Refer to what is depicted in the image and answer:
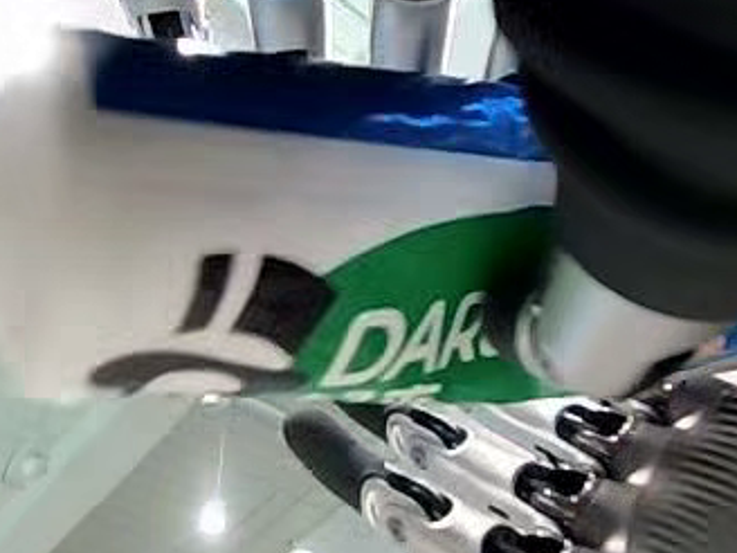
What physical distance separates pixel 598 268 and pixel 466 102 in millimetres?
37

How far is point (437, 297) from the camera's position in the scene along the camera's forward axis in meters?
0.107

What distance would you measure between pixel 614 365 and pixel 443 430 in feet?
0.336

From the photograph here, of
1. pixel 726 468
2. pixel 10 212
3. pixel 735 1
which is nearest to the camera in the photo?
pixel 735 1

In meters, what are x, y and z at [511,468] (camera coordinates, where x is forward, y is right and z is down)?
(0.181, 0.036, 0.048)

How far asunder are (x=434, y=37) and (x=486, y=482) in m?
0.110

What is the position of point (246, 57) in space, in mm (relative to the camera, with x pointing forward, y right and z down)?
(92, -17, -30)

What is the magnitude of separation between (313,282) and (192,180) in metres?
0.022

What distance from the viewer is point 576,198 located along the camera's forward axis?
7.4cm

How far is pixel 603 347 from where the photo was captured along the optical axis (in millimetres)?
96

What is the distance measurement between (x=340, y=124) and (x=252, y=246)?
0.020 m

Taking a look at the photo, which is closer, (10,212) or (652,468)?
(10,212)

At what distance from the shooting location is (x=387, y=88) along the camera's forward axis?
0.100 metres

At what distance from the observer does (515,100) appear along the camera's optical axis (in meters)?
0.106

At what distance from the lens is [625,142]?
0.064 metres

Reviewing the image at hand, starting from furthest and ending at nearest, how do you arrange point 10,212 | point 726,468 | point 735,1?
point 726,468 > point 10,212 > point 735,1

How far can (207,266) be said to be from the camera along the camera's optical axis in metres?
0.092

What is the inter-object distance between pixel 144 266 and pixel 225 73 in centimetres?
2.7

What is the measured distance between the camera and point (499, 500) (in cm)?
17.8

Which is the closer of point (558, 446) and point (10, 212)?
point (10, 212)

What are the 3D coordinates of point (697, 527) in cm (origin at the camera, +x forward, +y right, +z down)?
(15.4, 7.0, 5.3)

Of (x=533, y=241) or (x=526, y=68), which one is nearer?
(x=526, y=68)

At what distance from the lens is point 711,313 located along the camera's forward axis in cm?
8.0
